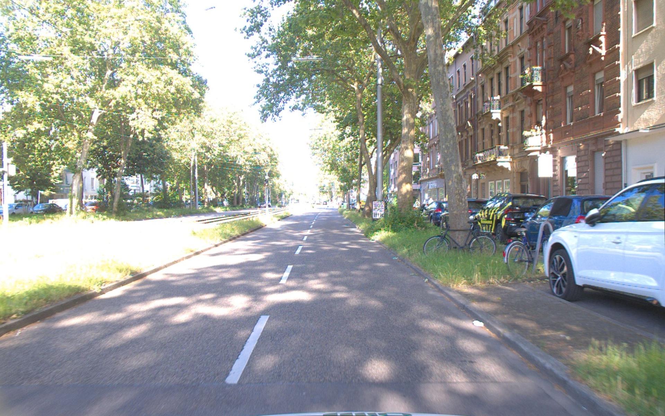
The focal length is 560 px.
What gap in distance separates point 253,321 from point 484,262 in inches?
220

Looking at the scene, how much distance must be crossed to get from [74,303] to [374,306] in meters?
4.38

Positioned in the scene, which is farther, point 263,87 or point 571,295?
point 263,87

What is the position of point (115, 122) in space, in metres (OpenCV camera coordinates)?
(-20.52, -7.20, 51.67)

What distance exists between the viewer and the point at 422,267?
12385 mm

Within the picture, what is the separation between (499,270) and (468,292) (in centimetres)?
143

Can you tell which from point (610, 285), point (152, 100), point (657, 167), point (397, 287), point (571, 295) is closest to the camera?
point (610, 285)

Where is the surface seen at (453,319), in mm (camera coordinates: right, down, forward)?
(1562, 1468, 7523)

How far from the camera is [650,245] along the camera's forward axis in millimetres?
6170

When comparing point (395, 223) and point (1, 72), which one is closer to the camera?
point (395, 223)

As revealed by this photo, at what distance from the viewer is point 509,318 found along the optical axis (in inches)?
279

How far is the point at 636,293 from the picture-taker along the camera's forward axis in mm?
6449

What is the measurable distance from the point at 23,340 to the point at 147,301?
8.31 ft

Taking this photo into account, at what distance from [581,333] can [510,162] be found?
118ft

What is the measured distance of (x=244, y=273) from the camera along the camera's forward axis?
12.2 m

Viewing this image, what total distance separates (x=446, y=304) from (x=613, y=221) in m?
2.64

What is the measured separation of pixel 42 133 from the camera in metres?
42.1

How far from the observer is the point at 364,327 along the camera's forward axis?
6.96 m

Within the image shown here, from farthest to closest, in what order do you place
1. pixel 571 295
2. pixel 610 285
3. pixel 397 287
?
pixel 397 287 → pixel 571 295 → pixel 610 285

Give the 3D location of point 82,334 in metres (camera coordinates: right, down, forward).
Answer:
(-2.98, 1.45, 6.53)

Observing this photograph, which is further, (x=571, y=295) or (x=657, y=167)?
(x=657, y=167)

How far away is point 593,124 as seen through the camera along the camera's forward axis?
28.3m

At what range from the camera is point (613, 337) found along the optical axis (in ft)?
19.2
